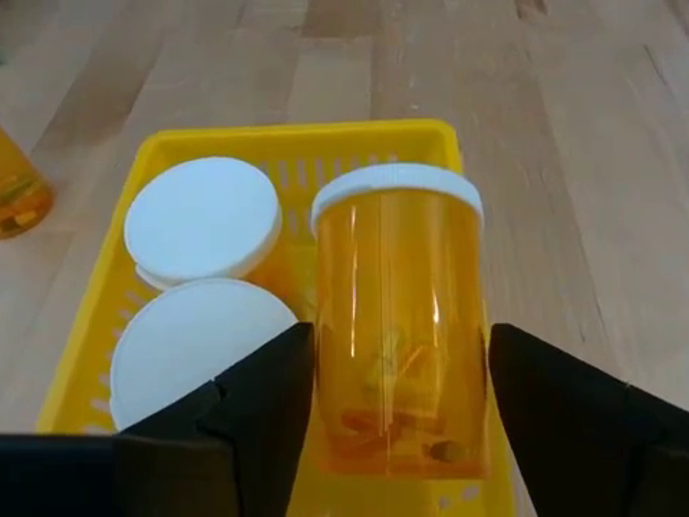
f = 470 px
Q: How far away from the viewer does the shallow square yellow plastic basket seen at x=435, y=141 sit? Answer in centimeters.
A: About 16.7 centimeters.
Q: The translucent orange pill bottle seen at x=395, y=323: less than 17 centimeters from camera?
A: Yes.
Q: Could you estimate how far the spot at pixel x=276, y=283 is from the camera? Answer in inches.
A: About 5.6 inches.
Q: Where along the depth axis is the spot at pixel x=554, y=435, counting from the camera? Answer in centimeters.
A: About 7.5 centimeters.
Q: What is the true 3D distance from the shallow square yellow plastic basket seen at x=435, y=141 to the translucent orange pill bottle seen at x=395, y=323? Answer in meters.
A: About 0.093 meters.
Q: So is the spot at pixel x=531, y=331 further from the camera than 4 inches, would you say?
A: Yes.
